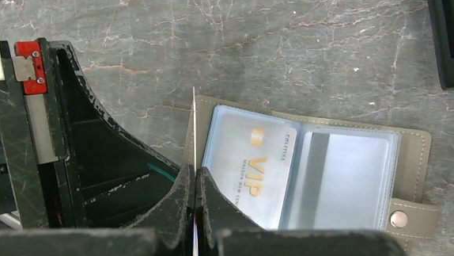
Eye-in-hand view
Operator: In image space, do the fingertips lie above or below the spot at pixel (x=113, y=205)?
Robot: Above.
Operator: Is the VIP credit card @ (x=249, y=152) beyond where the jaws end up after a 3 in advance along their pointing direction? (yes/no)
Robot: No.
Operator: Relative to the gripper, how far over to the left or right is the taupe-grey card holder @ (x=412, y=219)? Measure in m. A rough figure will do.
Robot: Right: 0.13 m.
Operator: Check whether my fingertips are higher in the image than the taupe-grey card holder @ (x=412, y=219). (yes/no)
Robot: Yes.
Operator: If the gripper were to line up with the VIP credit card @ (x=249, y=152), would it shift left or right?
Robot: Right.
